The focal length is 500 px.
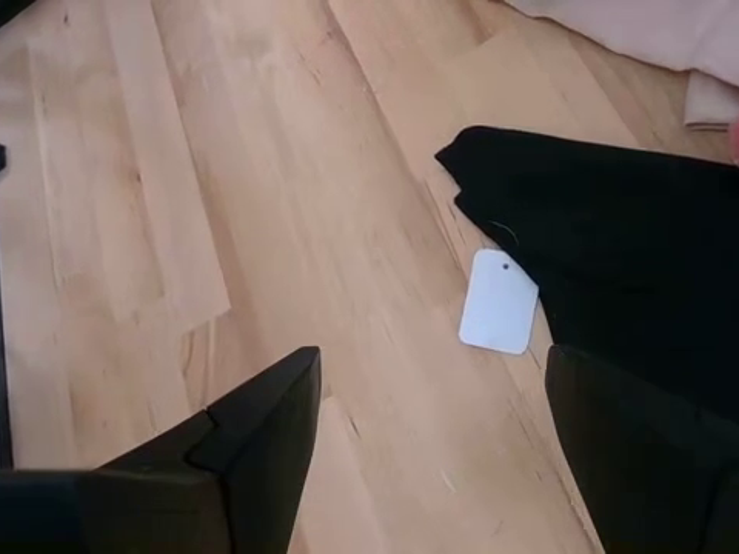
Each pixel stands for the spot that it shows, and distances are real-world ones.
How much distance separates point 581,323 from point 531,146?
0.10 m

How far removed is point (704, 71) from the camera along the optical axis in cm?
24.5

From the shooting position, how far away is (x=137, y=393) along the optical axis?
0.34 m

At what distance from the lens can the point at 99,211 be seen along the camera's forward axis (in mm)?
399

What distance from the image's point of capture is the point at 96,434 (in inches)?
13.37

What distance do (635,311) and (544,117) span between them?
11.9cm

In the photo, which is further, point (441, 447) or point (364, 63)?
point (364, 63)

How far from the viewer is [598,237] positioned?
9.67 inches

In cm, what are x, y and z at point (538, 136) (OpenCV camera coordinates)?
(9.3, -7.8, 27.2)

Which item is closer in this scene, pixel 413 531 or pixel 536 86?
pixel 413 531

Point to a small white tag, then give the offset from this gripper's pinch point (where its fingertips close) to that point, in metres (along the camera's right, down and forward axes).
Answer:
[499,300], offset (0.052, -0.007, 0.150)

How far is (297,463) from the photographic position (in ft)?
0.29

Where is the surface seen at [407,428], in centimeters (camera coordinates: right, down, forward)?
(2.0, 8.0, 26.1)

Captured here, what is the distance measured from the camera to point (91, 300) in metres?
0.38

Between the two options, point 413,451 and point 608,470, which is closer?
point 608,470

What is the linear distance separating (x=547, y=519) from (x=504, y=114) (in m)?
0.22

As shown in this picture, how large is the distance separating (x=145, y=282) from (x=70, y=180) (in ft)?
0.45

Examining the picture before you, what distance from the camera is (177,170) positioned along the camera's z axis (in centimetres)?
37.8
